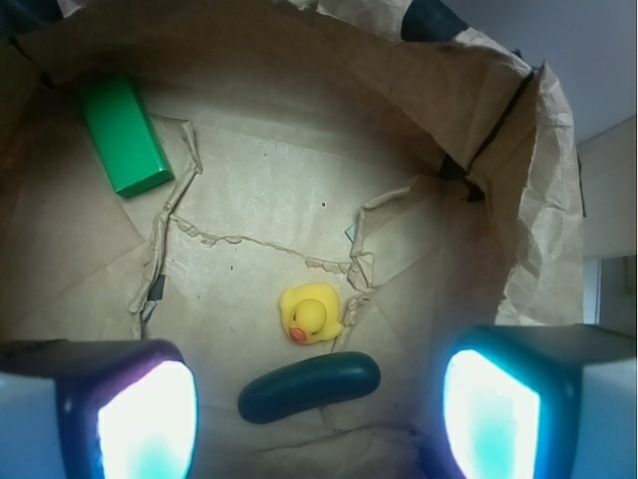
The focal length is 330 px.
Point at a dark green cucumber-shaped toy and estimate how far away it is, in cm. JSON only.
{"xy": [310, 387], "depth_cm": 15.7}
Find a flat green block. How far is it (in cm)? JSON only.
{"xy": [125, 136], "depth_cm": 17.0}
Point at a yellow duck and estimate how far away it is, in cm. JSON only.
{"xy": [310, 314], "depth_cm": 16.1}
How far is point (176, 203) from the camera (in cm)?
18.4
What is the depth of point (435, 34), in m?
0.093
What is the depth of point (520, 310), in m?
0.093
